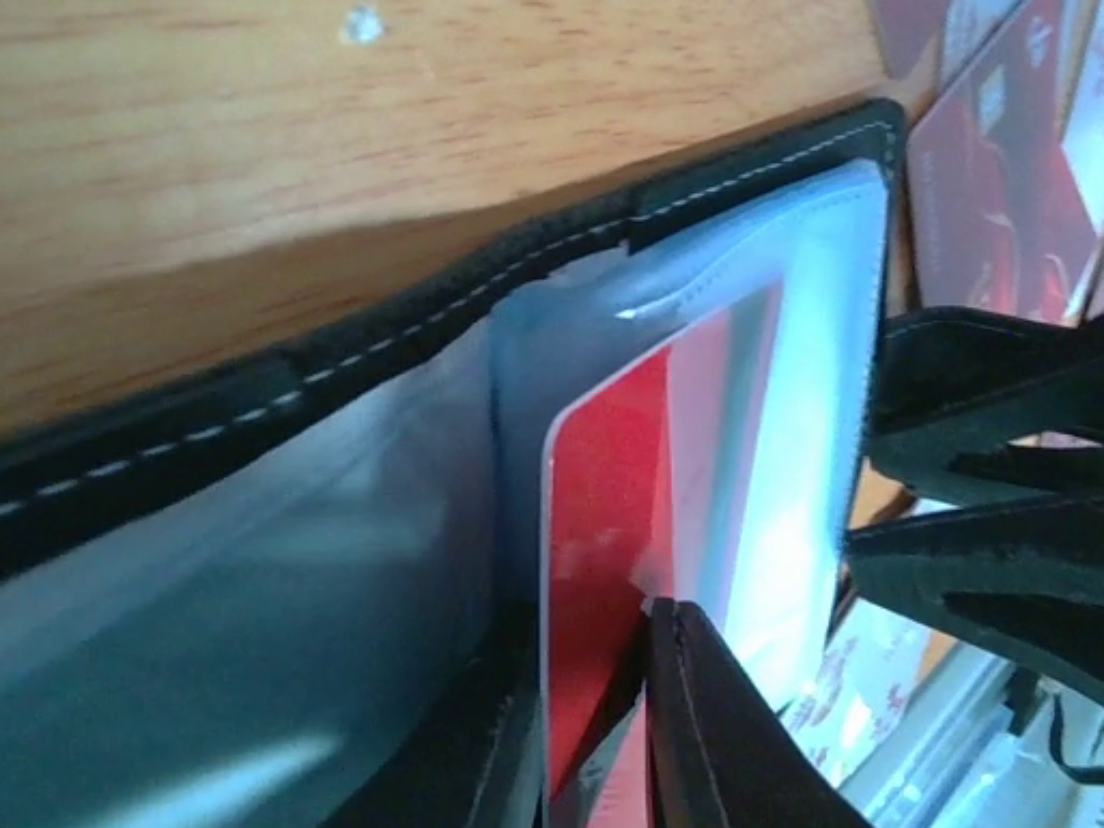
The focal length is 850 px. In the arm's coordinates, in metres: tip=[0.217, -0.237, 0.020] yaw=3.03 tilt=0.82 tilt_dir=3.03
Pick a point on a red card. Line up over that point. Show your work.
Red card: pixel (1001, 226)
Spot straight below the gripper: (601, 649)
Offset right in the image: about 0.126 m
Offset up in the image: about 0.020 m
Image right, in the arm's axes = (cos(yaw), sin(yaw)) = (cos(3.03), sin(3.03)) = (-0.994, 0.111)
Image up, in the arm's axes = (-sin(yaw), cos(yaw)) = (-0.111, -0.994)
Move = offset right * image right + offset up * image up = 0.126 * (-0.994, 0.111) + 0.020 * (-0.111, -0.994) = (-0.127, -0.006) m
Goal = tip + move = (0.217, -0.237) + (-0.127, -0.006) = (0.090, -0.243) m
Length of the move = sqrt((-0.127)^2 + (-0.006)^2) = 0.127 m
Lined up already (within 0.02 m)? 0.127 >= 0.02, so no
